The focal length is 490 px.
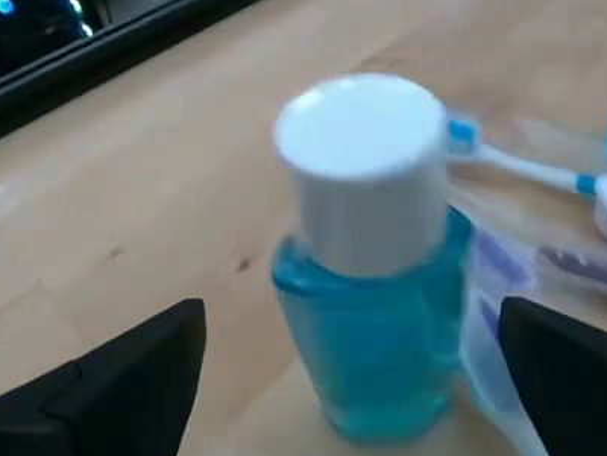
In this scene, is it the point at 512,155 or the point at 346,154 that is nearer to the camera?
the point at 346,154

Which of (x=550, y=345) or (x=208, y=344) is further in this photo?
(x=208, y=344)

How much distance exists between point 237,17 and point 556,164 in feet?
0.730

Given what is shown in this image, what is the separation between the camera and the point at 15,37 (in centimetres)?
200.2

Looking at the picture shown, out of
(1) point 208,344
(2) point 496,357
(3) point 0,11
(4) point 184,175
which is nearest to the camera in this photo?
(2) point 496,357

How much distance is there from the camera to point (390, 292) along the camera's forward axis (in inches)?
3.02

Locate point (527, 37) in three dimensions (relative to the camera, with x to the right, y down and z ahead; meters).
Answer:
(0.115, -0.098, 0.250)

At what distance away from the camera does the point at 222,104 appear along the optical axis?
0.245m

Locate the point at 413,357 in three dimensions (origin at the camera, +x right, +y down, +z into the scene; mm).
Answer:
(20, 24, 91)

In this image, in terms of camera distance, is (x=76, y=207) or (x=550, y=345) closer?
(x=550, y=345)

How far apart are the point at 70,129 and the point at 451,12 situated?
219 mm

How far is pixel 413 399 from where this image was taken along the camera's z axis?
0.344 ft

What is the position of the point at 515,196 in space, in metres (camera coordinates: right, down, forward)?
(0.075, -0.011, 0.172)

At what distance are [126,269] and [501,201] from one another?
0.134 m

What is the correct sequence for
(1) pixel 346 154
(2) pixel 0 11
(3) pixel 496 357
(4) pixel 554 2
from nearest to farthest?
(1) pixel 346 154, (3) pixel 496 357, (4) pixel 554 2, (2) pixel 0 11

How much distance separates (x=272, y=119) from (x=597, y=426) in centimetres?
18.4

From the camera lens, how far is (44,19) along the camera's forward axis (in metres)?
2.045

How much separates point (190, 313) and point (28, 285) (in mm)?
110

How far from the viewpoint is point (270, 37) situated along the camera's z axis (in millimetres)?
291

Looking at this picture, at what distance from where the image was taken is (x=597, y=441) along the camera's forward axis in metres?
0.076

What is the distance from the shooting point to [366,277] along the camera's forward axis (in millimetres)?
74

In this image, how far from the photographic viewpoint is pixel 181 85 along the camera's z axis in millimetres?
263
